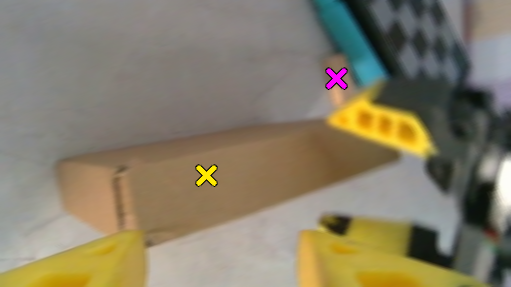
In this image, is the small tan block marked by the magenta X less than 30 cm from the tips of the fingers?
No.
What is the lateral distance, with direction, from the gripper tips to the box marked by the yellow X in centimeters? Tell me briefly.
Approximately 0.7 cm left.
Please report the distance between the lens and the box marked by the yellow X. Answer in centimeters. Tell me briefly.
Estimated at 18.9 cm.
